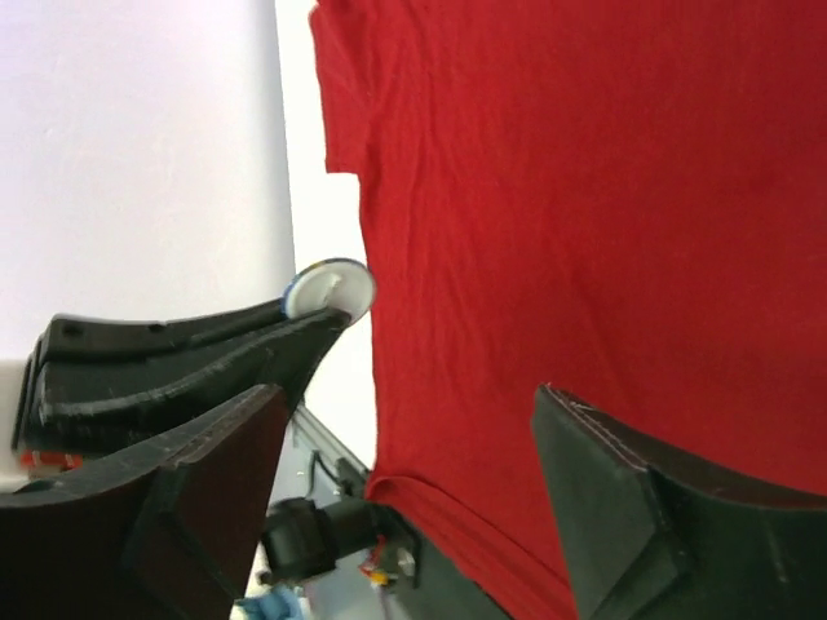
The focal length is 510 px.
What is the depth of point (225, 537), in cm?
10.3
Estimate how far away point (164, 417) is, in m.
0.20
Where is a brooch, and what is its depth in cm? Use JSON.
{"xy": [330, 287], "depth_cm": 22.3}
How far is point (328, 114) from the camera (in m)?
0.58
